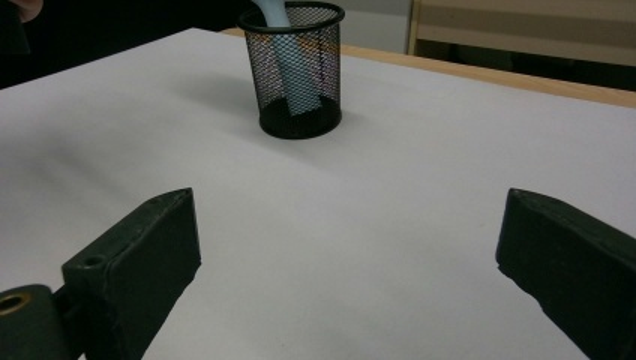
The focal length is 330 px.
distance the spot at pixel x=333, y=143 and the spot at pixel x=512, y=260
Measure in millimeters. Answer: Roughly 220 millimeters in a straight line.
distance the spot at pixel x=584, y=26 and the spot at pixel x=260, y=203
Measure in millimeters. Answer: Roughly 1373 millimeters in a straight line.
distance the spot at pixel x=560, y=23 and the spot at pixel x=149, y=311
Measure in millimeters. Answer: Roughly 1482 millimeters in a straight line.
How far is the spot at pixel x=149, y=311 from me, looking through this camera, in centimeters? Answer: The depth is 6.7 centimeters.
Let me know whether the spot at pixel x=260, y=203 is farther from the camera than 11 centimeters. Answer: Yes
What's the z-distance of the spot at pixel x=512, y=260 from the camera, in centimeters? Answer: The spot at pixel x=512, y=260 sits about 8.6 centimeters away.
